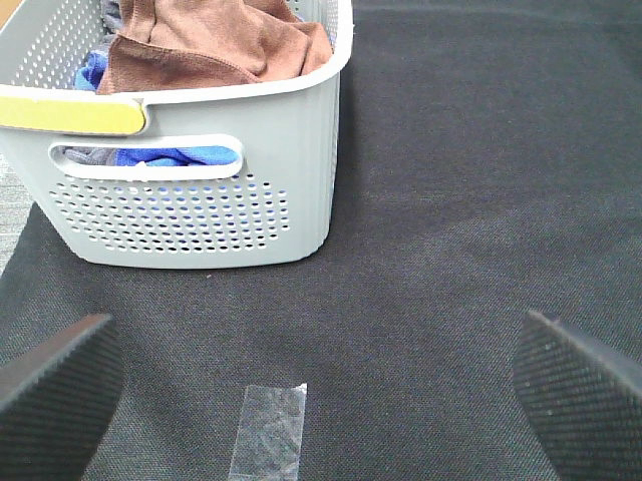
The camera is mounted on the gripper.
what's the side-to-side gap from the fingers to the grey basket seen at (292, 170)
1.5 centimeters to the left.
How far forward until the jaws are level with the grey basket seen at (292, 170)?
~22.5 centimeters.
